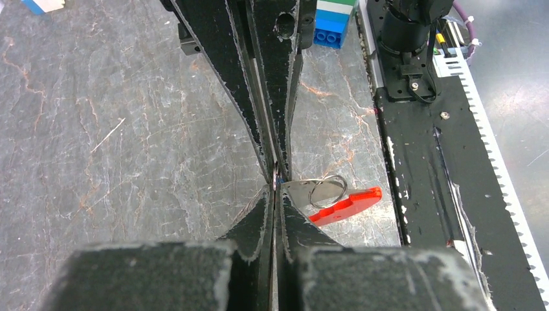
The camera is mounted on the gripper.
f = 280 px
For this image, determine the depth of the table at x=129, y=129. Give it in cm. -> roughly 42 centimetres
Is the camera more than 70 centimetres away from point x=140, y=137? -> no
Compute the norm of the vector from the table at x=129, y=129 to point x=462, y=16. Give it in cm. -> roughly 53 centimetres
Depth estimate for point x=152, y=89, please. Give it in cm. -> roughly 44 centimetres
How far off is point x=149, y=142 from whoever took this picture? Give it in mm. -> roughly 402 millimetres
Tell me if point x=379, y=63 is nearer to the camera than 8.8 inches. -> no
